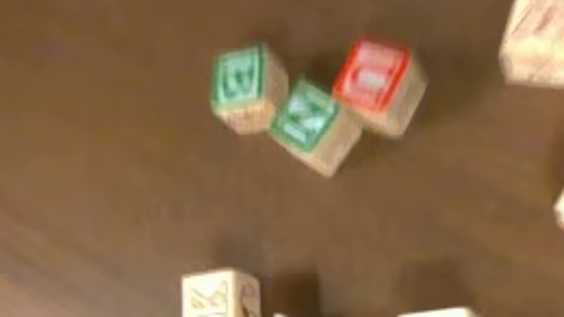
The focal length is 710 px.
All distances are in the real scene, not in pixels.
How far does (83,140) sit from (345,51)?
0.575 ft

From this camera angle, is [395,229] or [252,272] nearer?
[395,229]

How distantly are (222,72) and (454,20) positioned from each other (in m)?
0.121

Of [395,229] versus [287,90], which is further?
[287,90]

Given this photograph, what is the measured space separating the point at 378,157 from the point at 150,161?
140 mm

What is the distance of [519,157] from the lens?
1.069 ft

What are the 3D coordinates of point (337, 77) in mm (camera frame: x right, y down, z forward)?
(29, -42, 383)

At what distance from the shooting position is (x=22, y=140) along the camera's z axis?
470mm

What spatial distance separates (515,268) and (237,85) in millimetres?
164

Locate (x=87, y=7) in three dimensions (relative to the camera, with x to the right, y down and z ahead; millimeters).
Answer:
(-131, -100, 487)

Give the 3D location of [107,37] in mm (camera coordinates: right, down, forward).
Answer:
(-114, -77, 468)

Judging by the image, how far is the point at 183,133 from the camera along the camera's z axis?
0.414m

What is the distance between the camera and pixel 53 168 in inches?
17.68

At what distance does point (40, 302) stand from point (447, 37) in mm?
277

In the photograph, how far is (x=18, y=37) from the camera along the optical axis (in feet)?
1.665

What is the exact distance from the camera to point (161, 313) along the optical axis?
376 mm

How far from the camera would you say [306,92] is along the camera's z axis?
350 millimetres

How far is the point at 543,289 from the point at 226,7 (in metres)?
0.245

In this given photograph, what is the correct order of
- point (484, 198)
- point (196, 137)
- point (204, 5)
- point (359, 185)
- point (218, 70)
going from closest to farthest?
point (484, 198) < point (359, 185) < point (218, 70) < point (196, 137) < point (204, 5)

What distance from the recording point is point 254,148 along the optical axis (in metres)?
0.389

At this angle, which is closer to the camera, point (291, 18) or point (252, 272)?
point (252, 272)

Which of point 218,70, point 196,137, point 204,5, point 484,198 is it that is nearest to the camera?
point 484,198

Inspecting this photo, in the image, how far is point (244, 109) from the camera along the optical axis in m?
0.374
